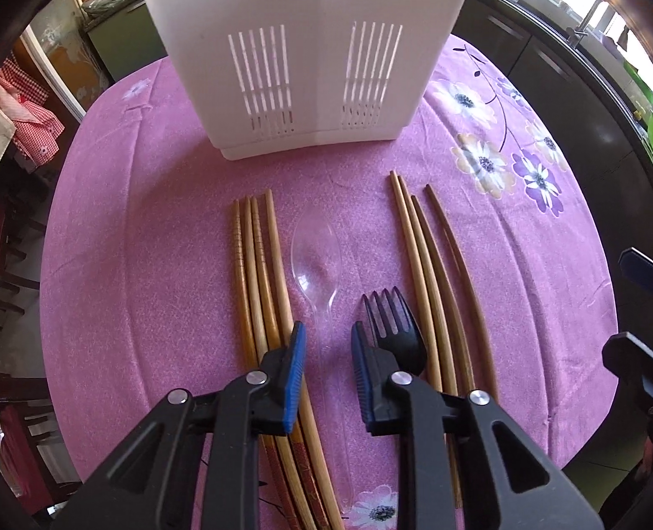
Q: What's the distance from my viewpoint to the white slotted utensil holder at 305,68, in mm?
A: Roughly 97 mm from the viewpoint.
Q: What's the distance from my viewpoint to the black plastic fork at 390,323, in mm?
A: Roughly 131 mm from the viewpoint.
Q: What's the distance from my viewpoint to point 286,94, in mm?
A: Roughly 112 mm from the viewpoint.
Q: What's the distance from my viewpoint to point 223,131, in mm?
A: Roughly 129 mm from the viewpoint.
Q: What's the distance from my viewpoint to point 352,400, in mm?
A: Roughly 126 mm from the viewpoint.
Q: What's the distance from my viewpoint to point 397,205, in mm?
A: Roughly 153 mm from the viewpoint.
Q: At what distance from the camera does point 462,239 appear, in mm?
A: Maybe 152 mm.
